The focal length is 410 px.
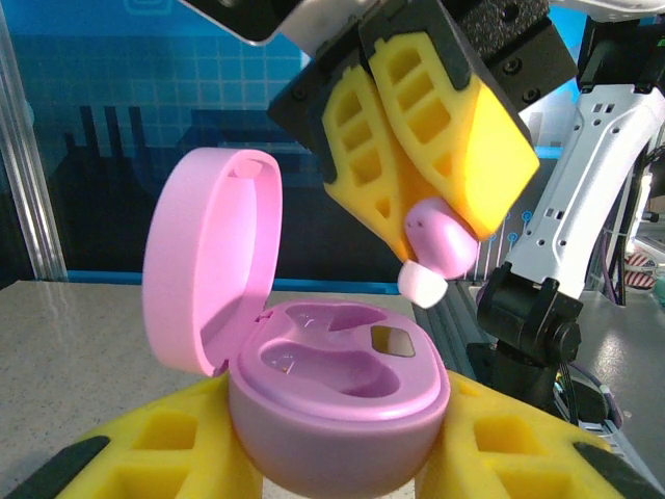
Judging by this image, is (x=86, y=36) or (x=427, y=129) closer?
(x=427, y=129)

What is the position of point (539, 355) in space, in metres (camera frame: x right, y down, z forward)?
(0.192, 0.098, 0.373)

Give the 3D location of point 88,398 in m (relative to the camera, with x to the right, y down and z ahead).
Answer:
(-0.270, 0.166, 0.444)

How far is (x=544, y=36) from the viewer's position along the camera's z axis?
135 mm

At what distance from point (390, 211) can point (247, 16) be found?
0.081 metres

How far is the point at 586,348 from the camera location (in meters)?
0.546

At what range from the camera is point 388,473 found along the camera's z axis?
0.204ft

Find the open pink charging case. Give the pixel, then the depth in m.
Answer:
[343, 399], 0.060 m

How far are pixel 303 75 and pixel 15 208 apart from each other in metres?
0.778

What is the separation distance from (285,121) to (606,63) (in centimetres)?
36.4

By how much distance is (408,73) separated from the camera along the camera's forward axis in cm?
11.3

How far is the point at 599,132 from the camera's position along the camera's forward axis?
0.366m

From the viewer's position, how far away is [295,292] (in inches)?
27.13

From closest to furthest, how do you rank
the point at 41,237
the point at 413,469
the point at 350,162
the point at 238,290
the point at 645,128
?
the point at 413,469, the point at 238,290, the point at 350,162, the point at 645,128, the point at 41,237

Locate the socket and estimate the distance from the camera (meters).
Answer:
(371, 381), 0.074 meters

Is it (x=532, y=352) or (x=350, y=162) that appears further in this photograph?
(x=532, y=352)

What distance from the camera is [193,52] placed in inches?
25.01

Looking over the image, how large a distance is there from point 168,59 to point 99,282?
433 mm

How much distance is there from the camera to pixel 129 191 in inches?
28.56
